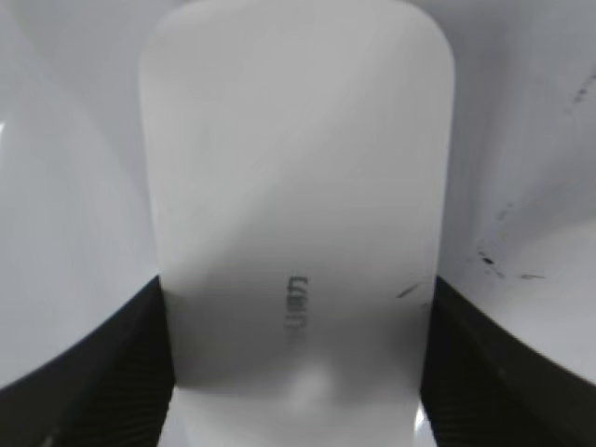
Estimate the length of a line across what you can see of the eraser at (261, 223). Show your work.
Physical span ≈ 6.0 cm
Edge pixels: (155, 223), (440, 223)
Apparent span = 440 - 155 = 285 px
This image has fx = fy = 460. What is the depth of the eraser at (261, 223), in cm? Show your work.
Depth = focal length × physical span / apparent span = 460 × 6.0 / 285 = 9.7 cm
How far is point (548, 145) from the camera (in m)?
0.115
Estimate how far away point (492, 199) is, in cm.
12.2
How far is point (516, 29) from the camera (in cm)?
10.6
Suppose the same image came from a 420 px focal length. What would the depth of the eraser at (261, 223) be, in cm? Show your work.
Depth = focal length × physical span / apparent span = 420 × 6.0 / 285 = 8.8 cm
